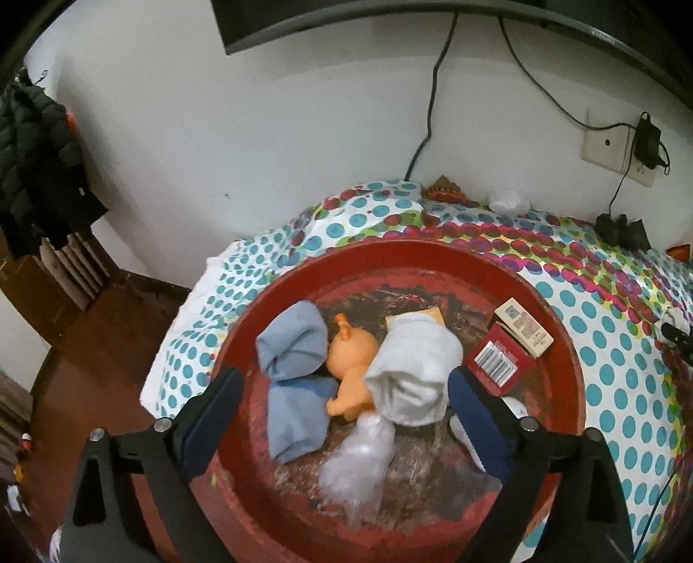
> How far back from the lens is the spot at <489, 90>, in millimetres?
~252 mm
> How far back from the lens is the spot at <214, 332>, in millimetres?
~420 mm
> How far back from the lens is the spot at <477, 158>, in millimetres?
~343 mm
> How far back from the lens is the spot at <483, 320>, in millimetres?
~249 mm
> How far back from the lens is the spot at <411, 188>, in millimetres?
~401 mm
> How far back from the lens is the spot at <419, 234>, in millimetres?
~351 mm
